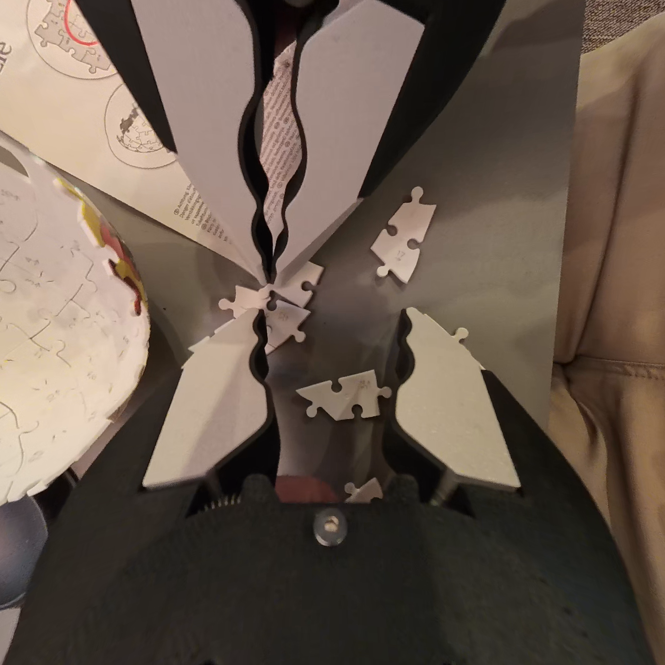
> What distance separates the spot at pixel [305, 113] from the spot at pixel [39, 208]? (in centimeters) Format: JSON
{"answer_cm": 12.4}
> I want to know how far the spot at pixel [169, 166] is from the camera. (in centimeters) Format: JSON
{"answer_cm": 14.5}
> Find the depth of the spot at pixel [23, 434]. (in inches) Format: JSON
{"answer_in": 5.0}
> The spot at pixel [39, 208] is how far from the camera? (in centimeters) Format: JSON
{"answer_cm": 11.7}
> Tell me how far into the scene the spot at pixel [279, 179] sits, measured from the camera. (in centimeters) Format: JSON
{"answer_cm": 14.5}
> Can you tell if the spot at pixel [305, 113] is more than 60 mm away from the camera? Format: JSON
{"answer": true}
